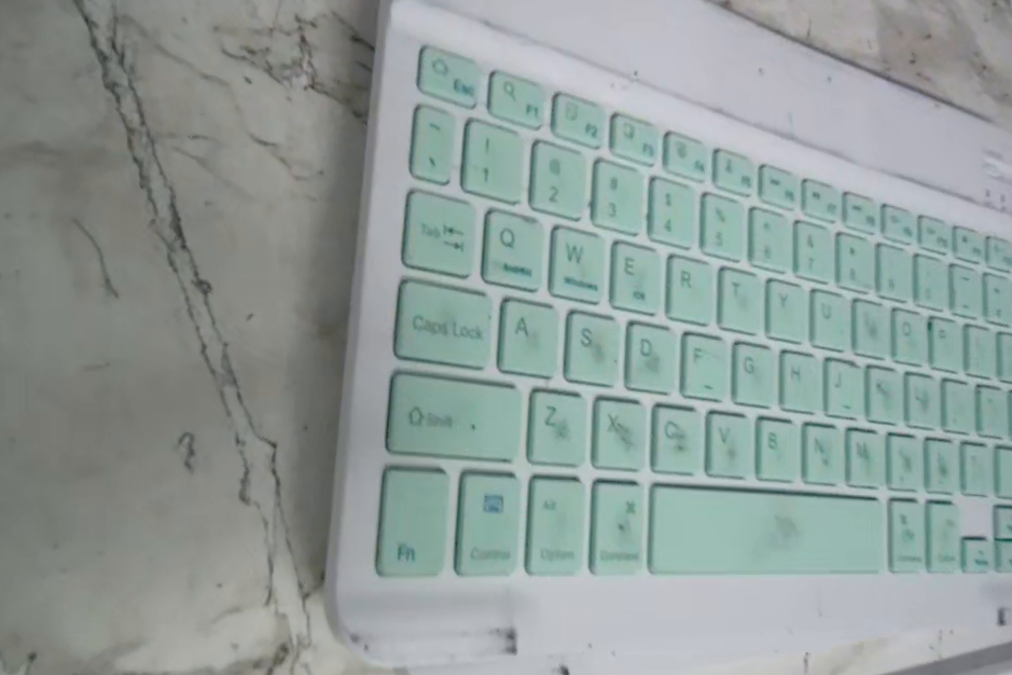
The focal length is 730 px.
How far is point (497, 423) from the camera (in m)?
0.15
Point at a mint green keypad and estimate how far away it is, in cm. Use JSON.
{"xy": [721, 368], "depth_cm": 18.0}
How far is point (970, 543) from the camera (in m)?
0.21
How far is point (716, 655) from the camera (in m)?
0.17
